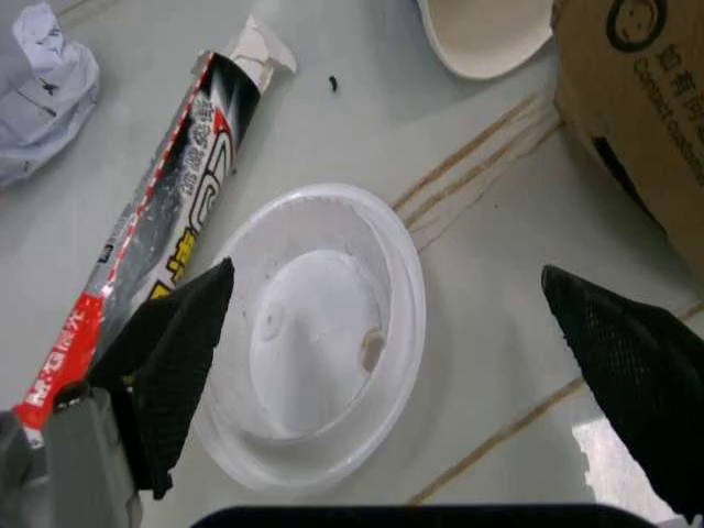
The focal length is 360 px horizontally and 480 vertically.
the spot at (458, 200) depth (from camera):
15.9 cm.
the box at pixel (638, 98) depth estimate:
9.7 cm.
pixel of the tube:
(166, 230)
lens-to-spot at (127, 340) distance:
7.9 cm.
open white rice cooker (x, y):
Not in frame.
